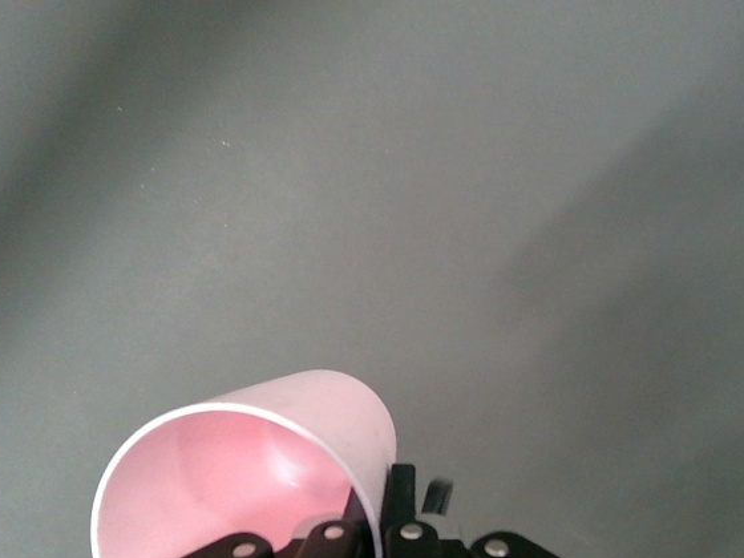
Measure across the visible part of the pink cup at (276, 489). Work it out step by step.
Physical span ~ 6.6 cm
Edge pixels: (107, 467), (380, 504)
Span in the image = sqrt((380 - 107)**2 + (504 - 467)**2) = 275 px
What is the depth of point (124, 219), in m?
0.542
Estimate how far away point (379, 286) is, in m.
0.542
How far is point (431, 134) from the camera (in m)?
0.487
